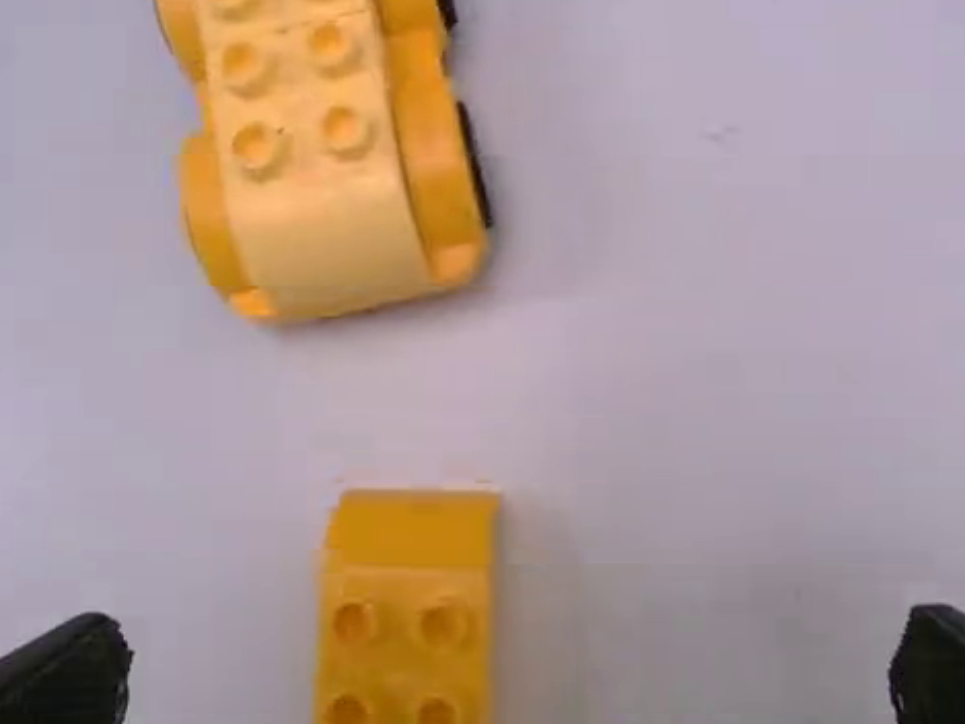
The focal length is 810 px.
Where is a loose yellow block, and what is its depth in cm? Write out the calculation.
Position in the image: (408, 683)
Edge pixels: (316, 650), (493, 655)
Size in the image = √((493 - 316)² + (655 - 650)²) = 177 px
True size ≈ 3.2 cm
Depth = focal length · true size / size in the image = 810 · 3.2 / 177 = 14.6 cm
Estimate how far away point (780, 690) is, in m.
0.160
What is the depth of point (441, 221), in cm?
15.0
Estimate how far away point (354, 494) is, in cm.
17.0
